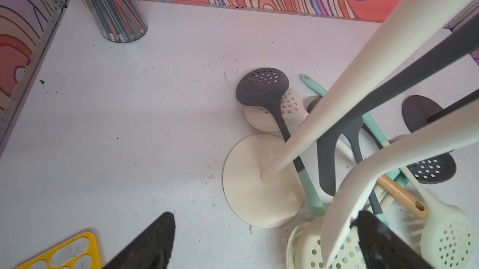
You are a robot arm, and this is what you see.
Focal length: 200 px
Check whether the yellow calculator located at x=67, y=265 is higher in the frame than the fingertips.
No.
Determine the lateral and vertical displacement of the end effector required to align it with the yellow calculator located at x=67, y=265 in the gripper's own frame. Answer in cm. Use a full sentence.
The in-plane displacement from the gripper axis to the yellow calculator located at x=67, y=265 amounts to 22.4 cm left and 15.7 cm down.
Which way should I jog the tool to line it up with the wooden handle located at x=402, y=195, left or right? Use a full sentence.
In this image, the wooden handle located at x=402, y=195 sits on the gripper's right.
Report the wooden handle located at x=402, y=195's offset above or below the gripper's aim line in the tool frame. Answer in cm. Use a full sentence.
The up/down offset of the wooden handle located at x=402, y=195 from the tool axis, in gripper coordinates, is 16.5 cm down.
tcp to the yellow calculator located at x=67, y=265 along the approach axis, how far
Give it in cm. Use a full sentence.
Along the gripper's pointing direction, the yellow calculator located at x=67, y=265 lies ahead of the fingertips by 6.3 cm.
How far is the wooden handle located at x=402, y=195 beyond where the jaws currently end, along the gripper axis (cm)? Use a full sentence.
Along where the gripper points, the separation between its tips and the wooden handle located at x=402, y=195 is 16.2 cm.
